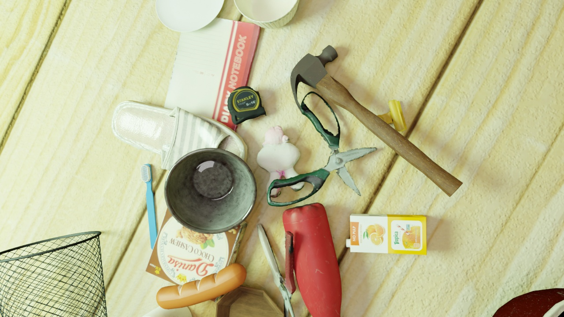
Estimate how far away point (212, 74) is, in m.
0.740
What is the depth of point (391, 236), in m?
0.633
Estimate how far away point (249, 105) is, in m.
0.693
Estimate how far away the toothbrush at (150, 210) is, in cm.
76.4
